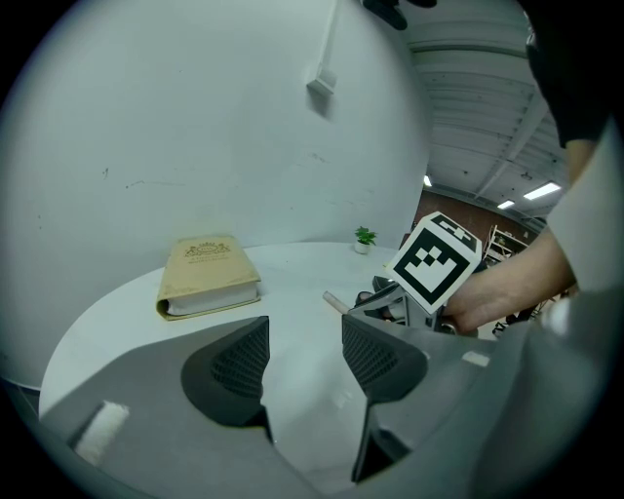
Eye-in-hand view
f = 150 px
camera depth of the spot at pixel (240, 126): 11.3 inches.
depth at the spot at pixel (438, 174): 129.3 inches.
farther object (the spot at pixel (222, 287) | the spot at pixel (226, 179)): The spot at pixel (226, 179).
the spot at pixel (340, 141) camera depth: 19.5 inches.
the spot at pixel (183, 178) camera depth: 10.3 inches.
